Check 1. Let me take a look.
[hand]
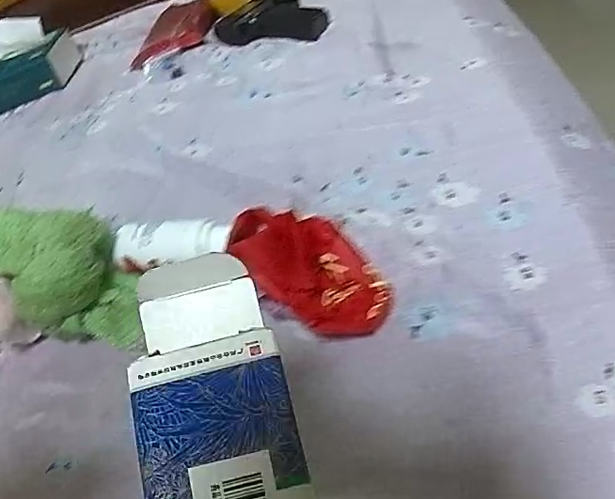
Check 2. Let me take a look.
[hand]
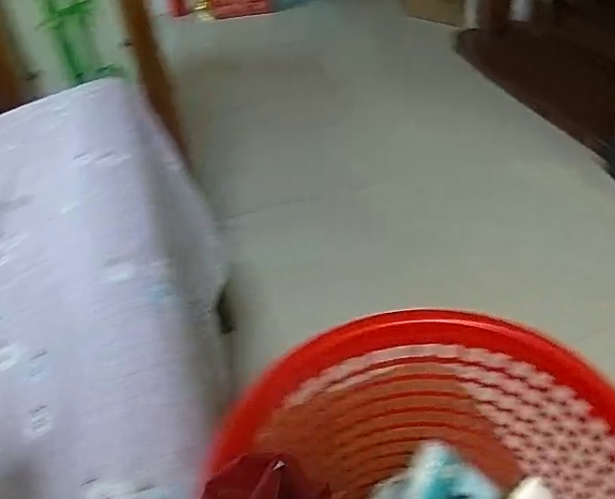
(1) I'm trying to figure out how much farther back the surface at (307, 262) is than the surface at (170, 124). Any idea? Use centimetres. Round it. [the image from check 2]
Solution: 53
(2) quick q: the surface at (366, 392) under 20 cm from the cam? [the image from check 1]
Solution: no
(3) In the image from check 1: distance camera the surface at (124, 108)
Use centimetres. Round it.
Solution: 53
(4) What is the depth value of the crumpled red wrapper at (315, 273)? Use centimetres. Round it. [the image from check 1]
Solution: 27
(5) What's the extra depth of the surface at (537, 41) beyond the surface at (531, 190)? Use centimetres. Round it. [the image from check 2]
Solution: 75
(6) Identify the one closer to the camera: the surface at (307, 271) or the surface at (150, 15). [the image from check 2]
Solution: surface at (150, 15)
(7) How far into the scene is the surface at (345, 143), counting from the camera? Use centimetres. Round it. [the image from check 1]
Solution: 39
